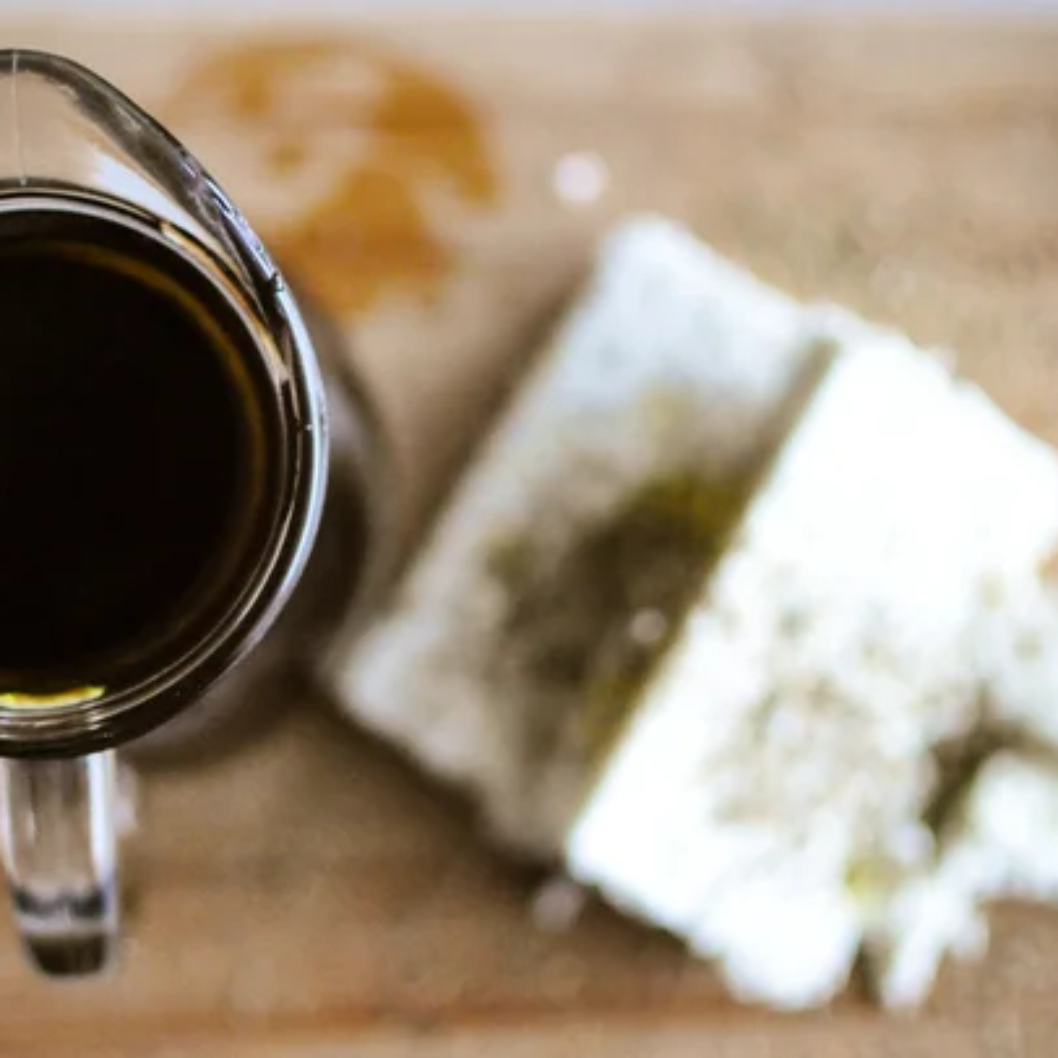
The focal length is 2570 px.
Compare the glass jug handle with point [955, 733]: which one is closer to the camera?
=> the glass jug handle
Which is the closer of the two, the white feta cheese block at [822, 668] or the glass pitcher?
=> The glass pitcher, by the look of it.
Tell me the distance from the viewpoint to the crumbled cheese at [783, 642].
=> Looks like 15.8 inches.
What is the depth value of point [775, 105]?
=> Somewhere near 16.3 inches.
what is distance of point [353, 147] to the camera
=> It's 16.2 inches away.
What distance is point [446, 248] from the camera at?
=> Depth: 16.2 inches.
